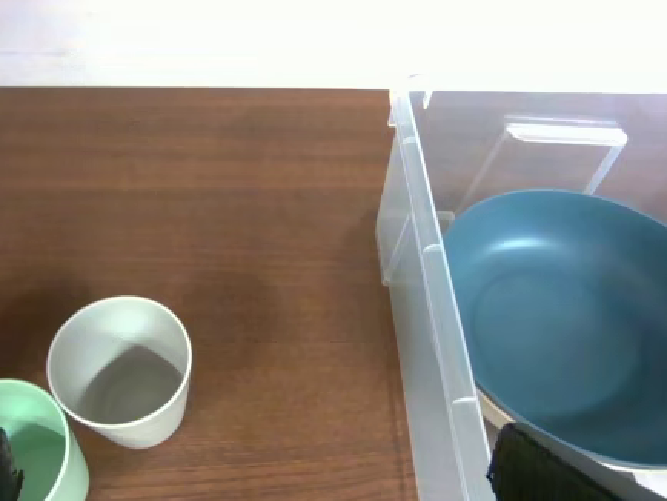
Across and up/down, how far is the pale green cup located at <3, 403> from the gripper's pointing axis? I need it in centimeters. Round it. left by 14, down by 11
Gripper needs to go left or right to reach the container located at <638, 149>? right
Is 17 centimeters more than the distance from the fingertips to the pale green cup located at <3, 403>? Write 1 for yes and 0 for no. 0
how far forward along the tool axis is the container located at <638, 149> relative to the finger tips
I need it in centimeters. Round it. 31
